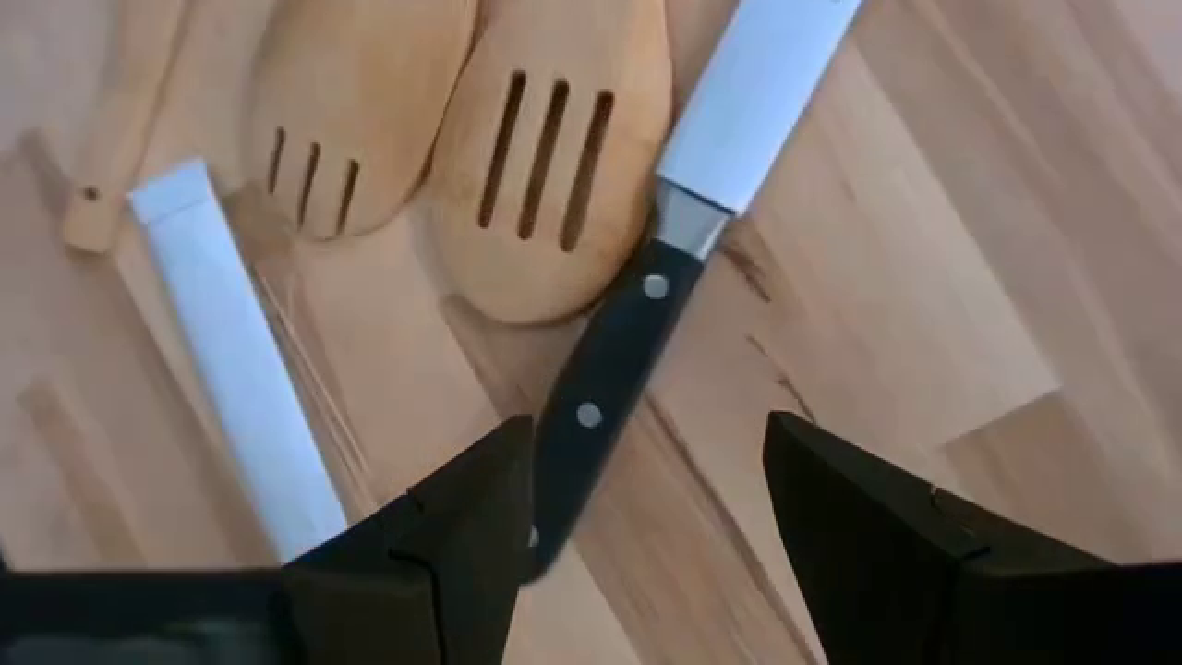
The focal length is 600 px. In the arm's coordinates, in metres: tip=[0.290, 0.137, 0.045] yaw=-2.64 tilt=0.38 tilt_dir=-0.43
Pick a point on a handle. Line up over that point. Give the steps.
Handle: at (597, 390)
Spot straight below the gripper: (690, 388)
Gap right in the picture ≈ -0.022 m
Gap up in the picture ≈ 0.001 m
Picture right, in the arm's axes = (cos(yaw), sin(yaw)) = (cos(-2.64), sin(-2.64)) = (-0.877, -0.481)
Picture up, in the arm's axes = (-sin(yaw), cos(yaw)) = (0.481, -0.877)
Move = gap right * picture right + gap up * picture up = -0.022 * (-0.877, -0.481) + 0.001 * (0.481, -0.877) = (0.020, 0.010) m
New position = tip + move = (0.290, 0.137) + (0.020, 0.010) = (0.310, 0.147) m
Distance to move = sqrt(0.020^2 + 0.010^2) = 0.022 m
Lined up before the move (within 0.02 m)? 0.022 >= 0.02, so no
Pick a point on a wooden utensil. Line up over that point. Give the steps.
Wooden utensil: at (556, 122)
Spot straight below the gripper: (690, 388)
Gap right in the picture ≈ -0.035 m
Gap up in the picture ≈ 0.072 m
Picture right, in the arm's axes = (cos(yaw), sin(yaw)) = (cos(-2.64), sin(-2.64)) = (-0.877, -0.481)
Picture up, in the arm's axes = (-sin(yaw), cos(yaw)) = (0.481, -0.877)
Move = gap right * picture right + gap up * picture up = -0.035 * (-0.877, -0.481) + 0.072 * (0.481, -0.877) = (0.065, -0.046) m
New position = tip + move = (0.290, 0.137) + (0.065, -0.046) = (0.355, 0.091) m
Distance to move = sqrt(0.065^2 + (-0.046)^2) = 0.080 m
Lined up before the move (within 0.02 m)? 0.080 >= 0.02, so no
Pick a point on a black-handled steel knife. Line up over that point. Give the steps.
Black-handled steel knife: at (782, 37)
Spot straight below the gripper: (690, 388)
Gap right in the picture ≈ 0.023 m
Gap up in the picture ≈ 0.089 m
Picture right, in the arm's axes = (cos(yaw), sin(yaw)) = (cos(-2.64), sin(-2.64)) = (-0.877, -0.481)
Picture up, in the arm's axes = (-sin(yaw), cos(yaw)) = (0.481, -0.877)
Move = gap right * picture right + gap up * picture up = 0.023 * (-0.877, -0.481) + 0.089 * (0.481, -0.877) = (0.023, -0.089) m
New position = tip + move = (0.290, 0.137) + (0.023, -0.089) = (0.313, 0.048) m
Distance to move = sqrt(0.023^2 + (-0.089)^2) = 0.092 m
Lined up before the move (within 0.02 m)? 0.092 >= 0.02, so no
